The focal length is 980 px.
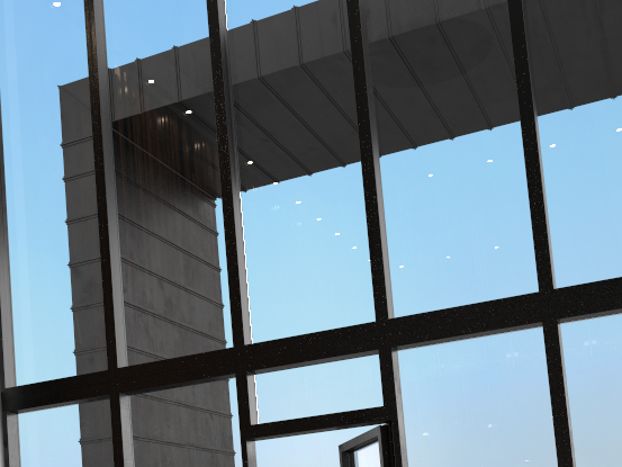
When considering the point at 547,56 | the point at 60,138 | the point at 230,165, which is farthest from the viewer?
the point at 60,138

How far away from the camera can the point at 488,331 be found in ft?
17.0

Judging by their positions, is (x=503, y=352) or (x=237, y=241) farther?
(x=237, y=241)

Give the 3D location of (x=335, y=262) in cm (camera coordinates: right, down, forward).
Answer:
(14, 17, 570)

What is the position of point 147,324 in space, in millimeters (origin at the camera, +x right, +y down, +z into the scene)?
(-998, 543, 6046)

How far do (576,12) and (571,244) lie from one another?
3.96 ft

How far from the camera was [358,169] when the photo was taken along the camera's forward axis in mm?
5808

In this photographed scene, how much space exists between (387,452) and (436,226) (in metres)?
1.25

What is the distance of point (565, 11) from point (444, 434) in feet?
7.43

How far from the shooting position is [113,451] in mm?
5779

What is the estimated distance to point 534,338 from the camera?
17.0ft

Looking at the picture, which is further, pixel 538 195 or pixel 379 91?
pixel 379 91

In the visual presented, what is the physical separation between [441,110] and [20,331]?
2.96 m

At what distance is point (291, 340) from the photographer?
18.2 feet

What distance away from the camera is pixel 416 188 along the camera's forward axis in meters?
5.65

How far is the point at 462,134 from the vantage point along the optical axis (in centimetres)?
564

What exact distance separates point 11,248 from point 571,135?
355 cm

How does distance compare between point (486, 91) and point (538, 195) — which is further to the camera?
point (486, 91)

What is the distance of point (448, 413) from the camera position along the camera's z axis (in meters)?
5.23

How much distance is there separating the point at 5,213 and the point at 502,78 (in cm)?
327

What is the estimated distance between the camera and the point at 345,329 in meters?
5.46

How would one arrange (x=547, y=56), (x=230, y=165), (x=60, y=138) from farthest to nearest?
(x=60, y=138) > (x=230, y=165) > (x=547, y=56)

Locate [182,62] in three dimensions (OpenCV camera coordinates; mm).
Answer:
(-798, -1023, 6437)
